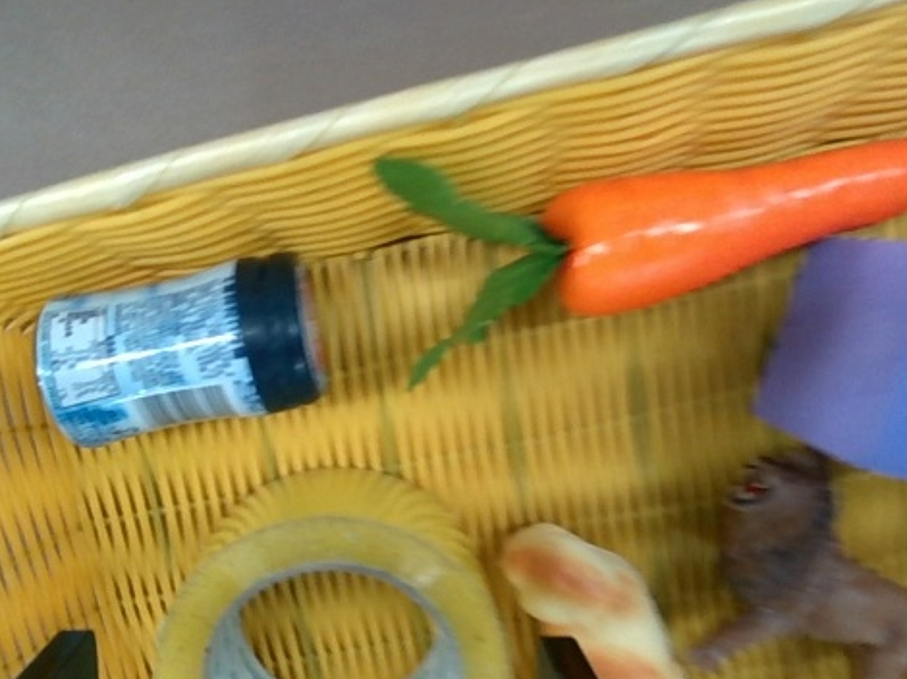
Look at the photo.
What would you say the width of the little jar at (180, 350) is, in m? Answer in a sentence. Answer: From the image, the width of the little jar at (180, 350) is estimated at 0.041 m.
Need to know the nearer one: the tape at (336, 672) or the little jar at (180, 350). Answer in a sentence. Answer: In the depth comparison of the tape at (336, 672) and the little jar at (180, 350), the closer one is the little jar.
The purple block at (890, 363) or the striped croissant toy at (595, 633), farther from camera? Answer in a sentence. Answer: Of the purple block at (890, 363) and the striped croissant toy at (595, 633), the more remote from the camera is the striped croissant toy.
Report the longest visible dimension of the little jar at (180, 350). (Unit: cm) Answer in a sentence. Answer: End to end, the little jar at (180, 350) spans about 8.2 cm.
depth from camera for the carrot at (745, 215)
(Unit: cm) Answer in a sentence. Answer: The distance between the lens and the carrot at (745, 215) is 21.9 cm.
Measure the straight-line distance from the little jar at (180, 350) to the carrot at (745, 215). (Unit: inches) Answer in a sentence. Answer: The actual distance between the little jar at (180, 350) and the carrot at (745, 215) is close to 6.7 in.
